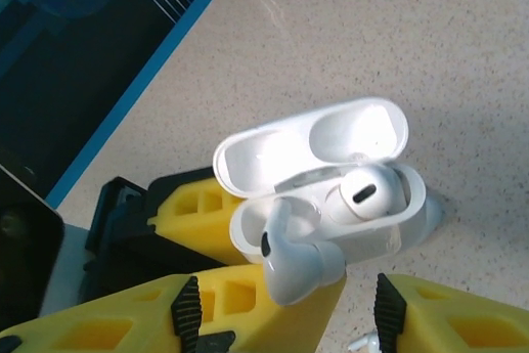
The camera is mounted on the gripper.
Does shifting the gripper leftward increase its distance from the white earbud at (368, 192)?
Yep.
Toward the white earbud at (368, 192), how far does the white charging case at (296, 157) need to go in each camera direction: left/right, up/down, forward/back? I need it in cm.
right 1.9; down 0.9; back 1.4
